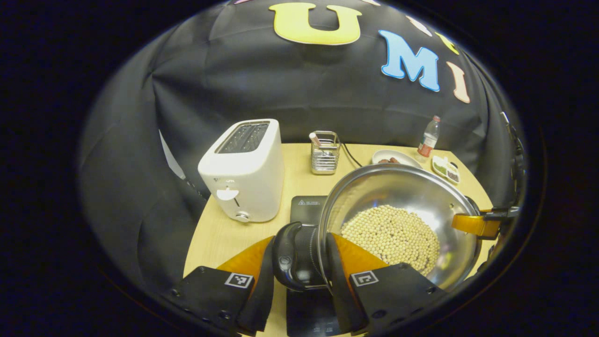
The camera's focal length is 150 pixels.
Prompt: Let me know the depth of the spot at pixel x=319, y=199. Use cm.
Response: 30.6 centimetres, roughly.

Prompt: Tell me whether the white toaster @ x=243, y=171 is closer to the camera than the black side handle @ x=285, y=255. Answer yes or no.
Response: No

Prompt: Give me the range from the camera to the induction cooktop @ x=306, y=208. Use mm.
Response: I'd say 292 millimetres.

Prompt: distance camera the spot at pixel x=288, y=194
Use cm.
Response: Approximately 38.6 centimetres.

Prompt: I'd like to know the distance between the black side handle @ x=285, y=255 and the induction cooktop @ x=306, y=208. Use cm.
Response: Roughly 19.5 centimetres.

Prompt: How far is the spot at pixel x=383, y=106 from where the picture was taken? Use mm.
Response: Somewhere near 482 millimetres.

